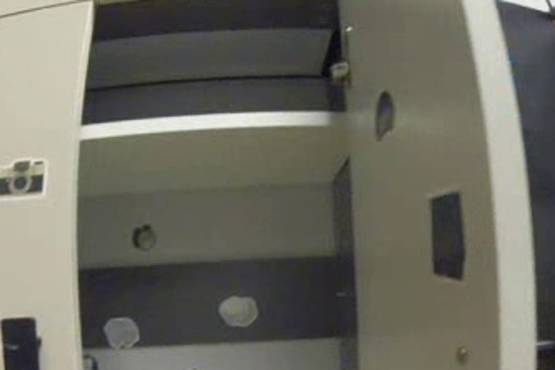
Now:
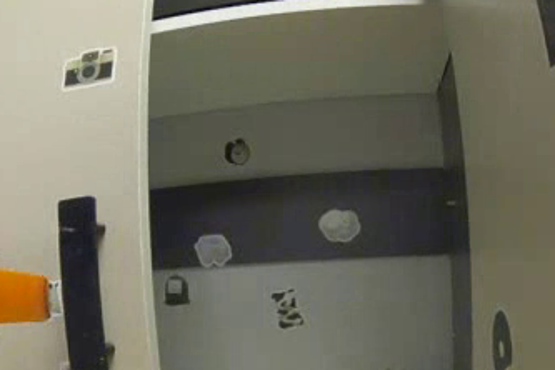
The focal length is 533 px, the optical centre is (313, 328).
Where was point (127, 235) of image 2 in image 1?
[61, 346]
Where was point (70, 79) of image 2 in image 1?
[2, 188]
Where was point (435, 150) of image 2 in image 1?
[328, 240]
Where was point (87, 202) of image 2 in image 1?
[28, 322]
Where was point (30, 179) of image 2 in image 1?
out of view
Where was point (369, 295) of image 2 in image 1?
out of view
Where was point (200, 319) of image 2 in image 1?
out of view
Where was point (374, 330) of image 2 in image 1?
out of view
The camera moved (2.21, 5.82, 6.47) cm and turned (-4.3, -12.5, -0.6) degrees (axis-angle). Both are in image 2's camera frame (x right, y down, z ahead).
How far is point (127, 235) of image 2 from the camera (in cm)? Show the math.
Match in image 1: (61, 346)
Lens distortion: too large to triangulate
Depth by eye ≈ 35.6 cm
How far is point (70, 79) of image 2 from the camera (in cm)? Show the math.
Match in image 1: (2, 188)
Lens distortion: too large to triangulate
Depth by eye ≈ 34.4 cm
